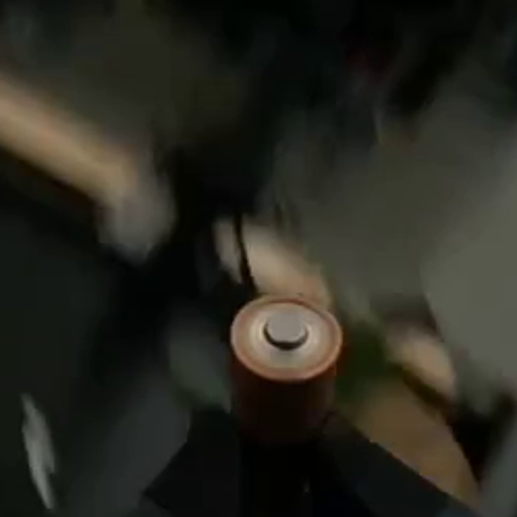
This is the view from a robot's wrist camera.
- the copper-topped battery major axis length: 0.8 inches
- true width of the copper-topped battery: 0.5 inches
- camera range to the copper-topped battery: 3.4 inches
